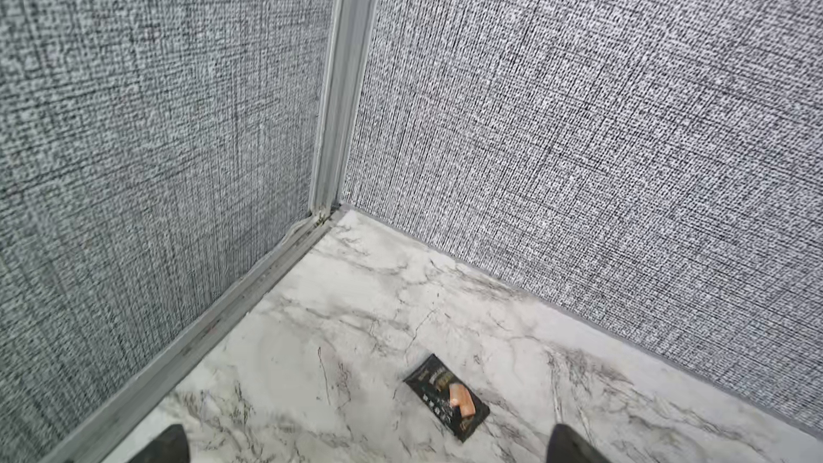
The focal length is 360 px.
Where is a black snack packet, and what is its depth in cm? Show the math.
Position in the image: (445, 394)
Endpoints: (432, 412), (462, 382)
Apparent size = sqrt((462 - 432)^2 + (412 - 382)^2) = 42 px
Physical size ≈ 3.9 cm
Depth = focal length * physical size / apparent size = 360 * 3.9 / 42 = 33.4 cm
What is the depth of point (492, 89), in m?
0.452
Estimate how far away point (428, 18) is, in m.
0.443
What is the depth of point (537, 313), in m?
0.489
